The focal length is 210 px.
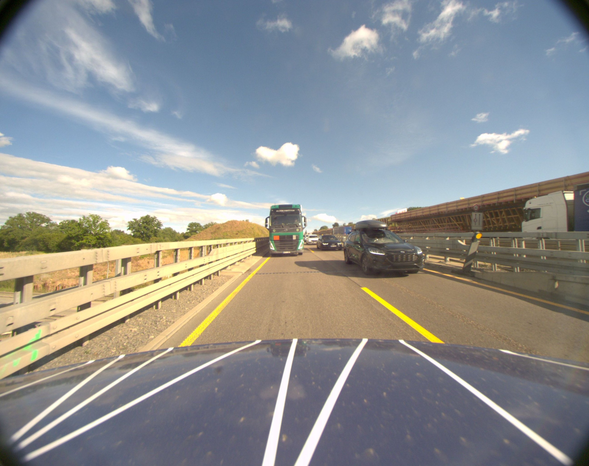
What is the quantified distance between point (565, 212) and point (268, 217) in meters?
18.7

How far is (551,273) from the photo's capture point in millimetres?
5257

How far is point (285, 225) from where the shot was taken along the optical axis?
52.5 feet

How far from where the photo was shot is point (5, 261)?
6738cm

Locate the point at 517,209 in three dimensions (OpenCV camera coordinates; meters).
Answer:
(24.23, -2.79, 22.57)

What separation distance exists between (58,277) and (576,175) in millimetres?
29008

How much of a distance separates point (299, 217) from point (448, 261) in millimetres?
9271

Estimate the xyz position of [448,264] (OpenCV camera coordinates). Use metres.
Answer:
(6.57, 1.26, 8.87)

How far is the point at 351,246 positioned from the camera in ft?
27.5

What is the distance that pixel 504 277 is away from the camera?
6.64 metres

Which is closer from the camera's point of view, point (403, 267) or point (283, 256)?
point (403, 267)

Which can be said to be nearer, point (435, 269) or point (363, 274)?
point (363, 274)

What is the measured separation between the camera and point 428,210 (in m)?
34.0

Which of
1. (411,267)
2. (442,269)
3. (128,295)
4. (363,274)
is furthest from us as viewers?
(442,269)

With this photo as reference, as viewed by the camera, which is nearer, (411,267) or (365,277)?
(411,267)

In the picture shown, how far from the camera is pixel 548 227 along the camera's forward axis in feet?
44.8

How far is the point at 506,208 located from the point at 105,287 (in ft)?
188

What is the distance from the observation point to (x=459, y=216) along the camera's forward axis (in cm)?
3205

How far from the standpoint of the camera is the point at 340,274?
8197 mm

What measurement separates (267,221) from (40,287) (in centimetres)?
1255

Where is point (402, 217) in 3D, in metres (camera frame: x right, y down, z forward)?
(21.46, -3.53, 41.70)

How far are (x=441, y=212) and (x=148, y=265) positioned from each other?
3670cm

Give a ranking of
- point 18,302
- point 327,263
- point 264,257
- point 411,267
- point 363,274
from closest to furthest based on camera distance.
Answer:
point 18,302 → point 411,267 → point 363,274 → point 327,263 → point 264,257
